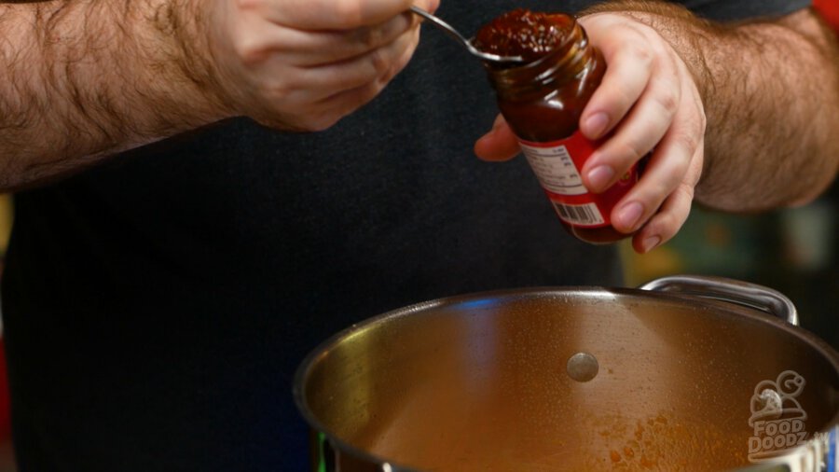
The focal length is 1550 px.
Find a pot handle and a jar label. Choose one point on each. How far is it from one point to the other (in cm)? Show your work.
Pot handle: pixel (728, 294), depth ≈ 78.9 cm
Jar label: pixel (570, 181), depth ≈ 72.9 cm
Gap across the image ≈ 10.3 cm
Depth gap = 78.9 - 72.9 = 6.0 cm
Straight-line distance = √(gap across the image² + depth gap²) = √(10.3² + 6.0²) = 11.9 cm
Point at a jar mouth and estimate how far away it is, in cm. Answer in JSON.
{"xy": [543, 66], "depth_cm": 70.4}
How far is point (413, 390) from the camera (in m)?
0.771
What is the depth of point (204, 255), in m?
0.933
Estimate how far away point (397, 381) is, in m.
0.765
